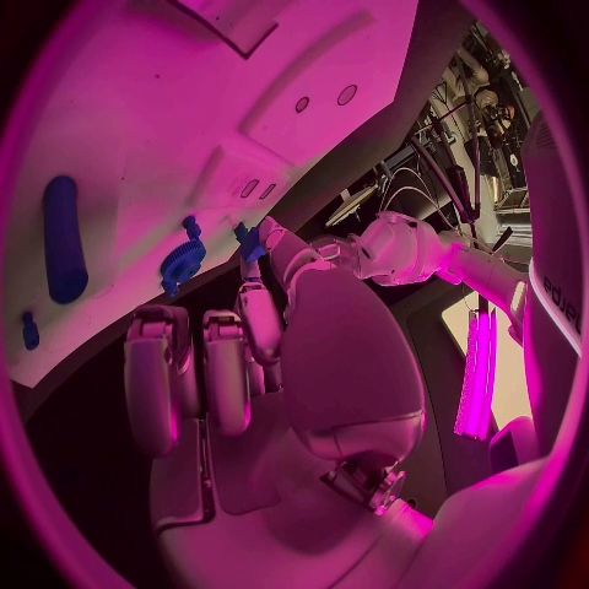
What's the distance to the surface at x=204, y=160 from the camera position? 9 centimetres
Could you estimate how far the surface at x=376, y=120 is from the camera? 19 centimetres
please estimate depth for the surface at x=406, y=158 91 centimetres
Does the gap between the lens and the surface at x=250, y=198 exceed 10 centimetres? yes
